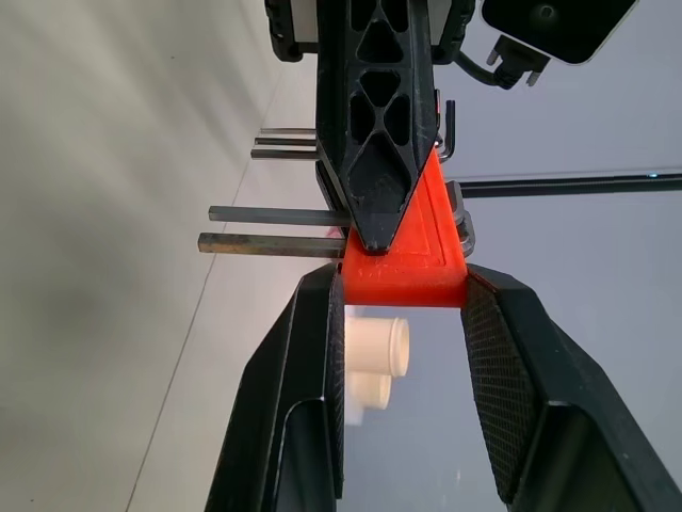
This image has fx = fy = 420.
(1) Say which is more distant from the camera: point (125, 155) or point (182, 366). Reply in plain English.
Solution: I think point (182, 366).
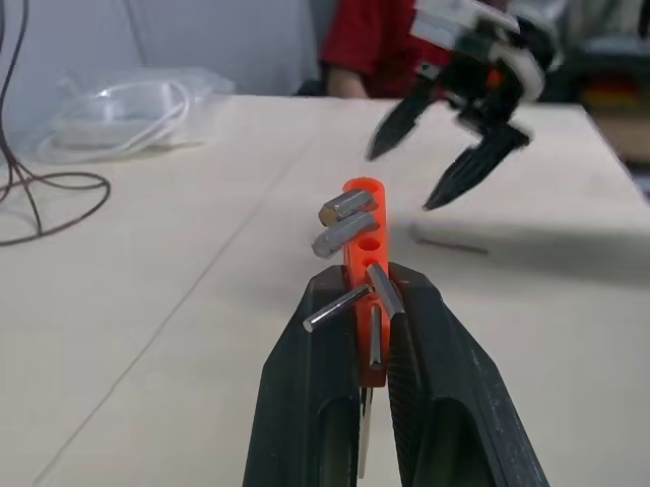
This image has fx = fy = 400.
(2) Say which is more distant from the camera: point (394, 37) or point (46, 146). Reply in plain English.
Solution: I think point (394, 37).
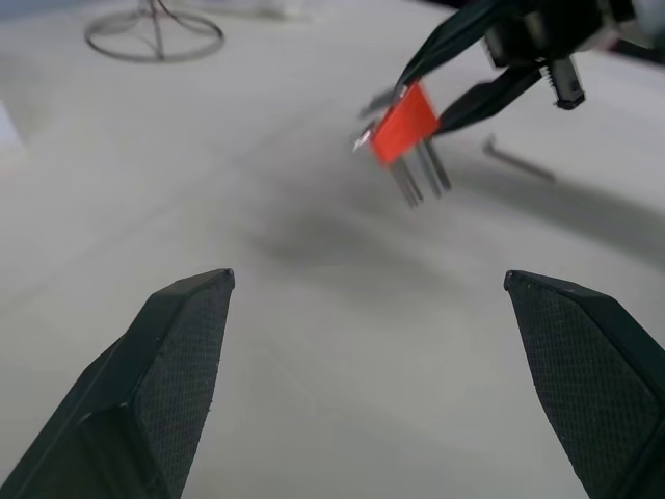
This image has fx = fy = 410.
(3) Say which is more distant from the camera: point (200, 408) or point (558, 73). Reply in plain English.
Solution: I think point (558, 73).
